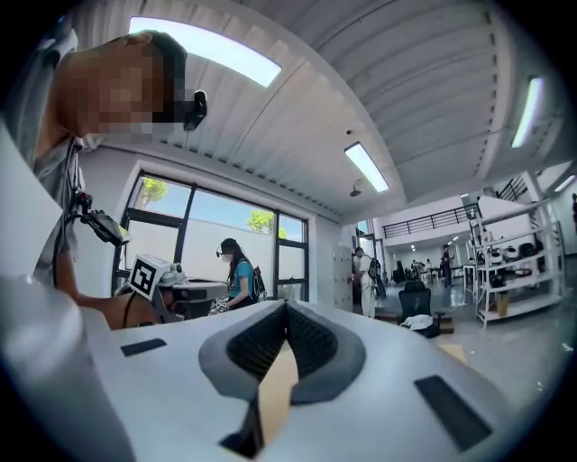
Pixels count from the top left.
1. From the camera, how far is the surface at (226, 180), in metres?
~1.988 metres
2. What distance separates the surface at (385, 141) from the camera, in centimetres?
~138.8 centimetres
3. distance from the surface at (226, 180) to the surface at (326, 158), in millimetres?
~1585 millimetres
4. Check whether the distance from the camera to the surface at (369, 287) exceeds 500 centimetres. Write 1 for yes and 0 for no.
0
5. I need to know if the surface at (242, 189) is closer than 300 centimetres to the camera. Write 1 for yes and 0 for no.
1
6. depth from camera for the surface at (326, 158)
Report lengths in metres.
~1.834 metres
